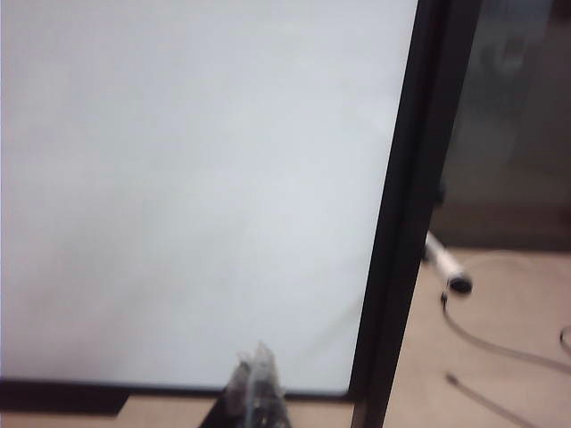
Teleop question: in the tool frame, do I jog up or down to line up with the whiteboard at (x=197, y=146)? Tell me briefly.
It's down.
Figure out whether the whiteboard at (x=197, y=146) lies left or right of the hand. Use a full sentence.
Relative to the end effector, the whiteboard at (x=197, y=146) falls on the left.
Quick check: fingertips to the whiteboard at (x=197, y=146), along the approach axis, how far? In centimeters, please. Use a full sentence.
The gripper's remaining advance to be level with the whiteboard at (x=197, y=146) is 21.5 centimeters.
